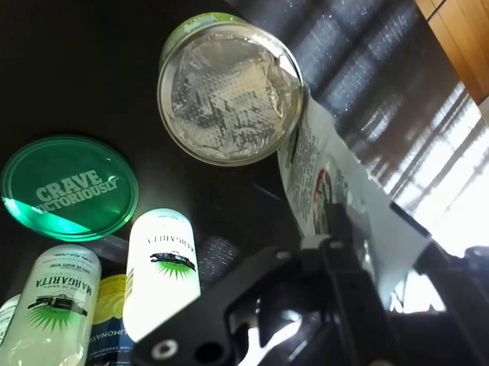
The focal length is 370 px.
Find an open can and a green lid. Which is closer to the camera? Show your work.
Open can: at (230, 96), depth ≈ 22.9 cm
Green lid: at (69, 187), depth ≈ 27.9 cm
Compare the depths: 22.9 < 27.9
Answer: open can
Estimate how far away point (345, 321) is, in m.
0.083
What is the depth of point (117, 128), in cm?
27.8
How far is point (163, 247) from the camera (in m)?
0.273
